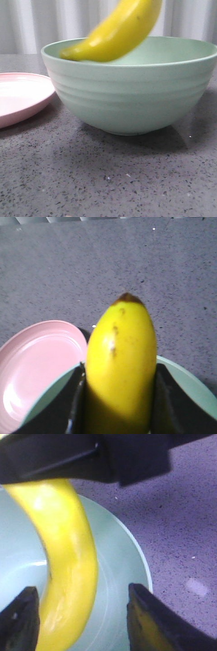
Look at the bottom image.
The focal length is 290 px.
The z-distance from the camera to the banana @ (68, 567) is 167 mm.
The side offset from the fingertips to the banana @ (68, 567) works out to 7 mm left.
